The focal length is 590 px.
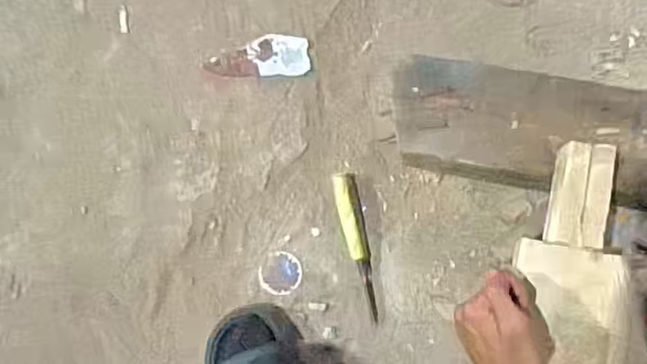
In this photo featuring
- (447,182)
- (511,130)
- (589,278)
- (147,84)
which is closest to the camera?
(589,278)

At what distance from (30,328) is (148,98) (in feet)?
1.148

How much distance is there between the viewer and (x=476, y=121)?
2.150 feet

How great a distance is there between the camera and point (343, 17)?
789mm

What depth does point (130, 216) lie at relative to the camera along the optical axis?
0.791 meters

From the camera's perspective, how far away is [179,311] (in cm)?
74.6

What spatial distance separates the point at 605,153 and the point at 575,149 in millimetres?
28

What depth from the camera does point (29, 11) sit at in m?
0.878

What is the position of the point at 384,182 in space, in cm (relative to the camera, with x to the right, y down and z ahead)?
(7.8, 0.2, 73.7)

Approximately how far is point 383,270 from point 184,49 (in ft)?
1.292

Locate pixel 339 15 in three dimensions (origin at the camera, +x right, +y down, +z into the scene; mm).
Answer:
(23, -212, 790)

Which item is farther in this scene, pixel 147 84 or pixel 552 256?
pixel 147 84

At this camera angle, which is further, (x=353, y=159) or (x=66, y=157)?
(x=66, y=157)

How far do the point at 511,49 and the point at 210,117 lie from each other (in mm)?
391

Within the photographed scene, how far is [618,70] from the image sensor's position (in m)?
0.708

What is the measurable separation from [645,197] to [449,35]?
31.2 cm

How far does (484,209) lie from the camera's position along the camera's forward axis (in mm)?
694

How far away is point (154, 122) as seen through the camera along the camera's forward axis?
80.1cm

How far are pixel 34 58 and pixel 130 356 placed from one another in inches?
17.31

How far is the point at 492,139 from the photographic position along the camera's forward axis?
25.57 inches

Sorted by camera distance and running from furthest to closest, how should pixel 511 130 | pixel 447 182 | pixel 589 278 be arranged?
pixel 447 182
pixel 511 130
pixel 589 278

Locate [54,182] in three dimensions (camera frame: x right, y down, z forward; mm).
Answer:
(-365, 4, 830)

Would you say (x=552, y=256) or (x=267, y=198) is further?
(x=267, y=198)
